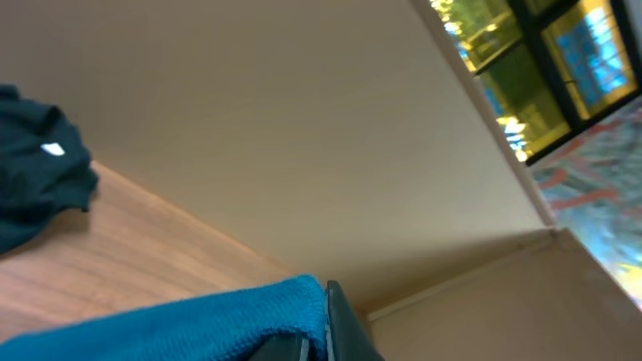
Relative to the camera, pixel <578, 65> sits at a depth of 2431 millimeters.
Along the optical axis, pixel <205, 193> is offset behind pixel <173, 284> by 127 millimeters.
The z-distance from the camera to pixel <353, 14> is 612 millimeters.
